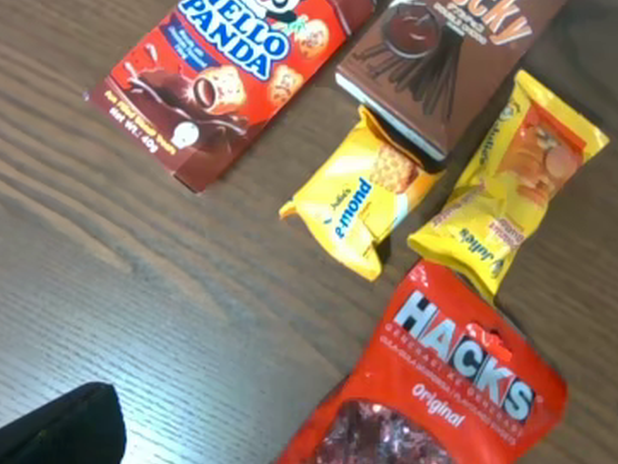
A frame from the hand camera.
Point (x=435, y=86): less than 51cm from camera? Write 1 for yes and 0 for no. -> 1
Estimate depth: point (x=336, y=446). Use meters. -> 0.283m
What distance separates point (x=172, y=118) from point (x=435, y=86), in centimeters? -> 13.7cm
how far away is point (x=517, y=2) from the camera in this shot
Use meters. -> 0.294m
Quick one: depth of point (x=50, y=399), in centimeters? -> 31.2cm
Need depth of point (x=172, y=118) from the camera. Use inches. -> 11.0in
